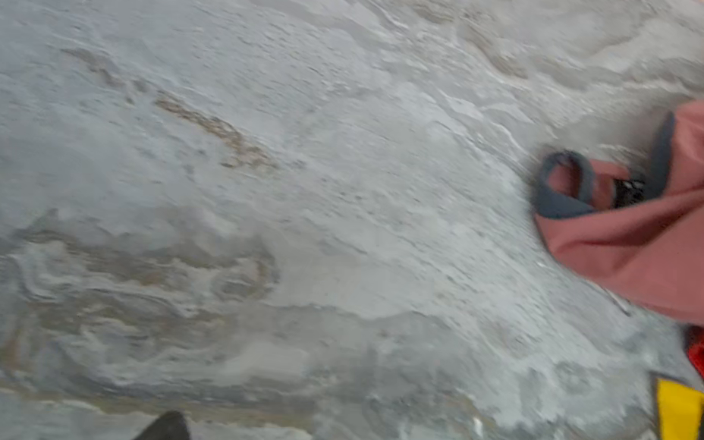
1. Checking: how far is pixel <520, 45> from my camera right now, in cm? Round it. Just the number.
35
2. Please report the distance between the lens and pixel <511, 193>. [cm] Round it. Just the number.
29
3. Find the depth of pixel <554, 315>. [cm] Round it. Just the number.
27
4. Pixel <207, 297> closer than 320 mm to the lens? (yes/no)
yes
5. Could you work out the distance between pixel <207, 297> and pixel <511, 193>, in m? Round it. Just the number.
0.17
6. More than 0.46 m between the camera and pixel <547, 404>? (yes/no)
no
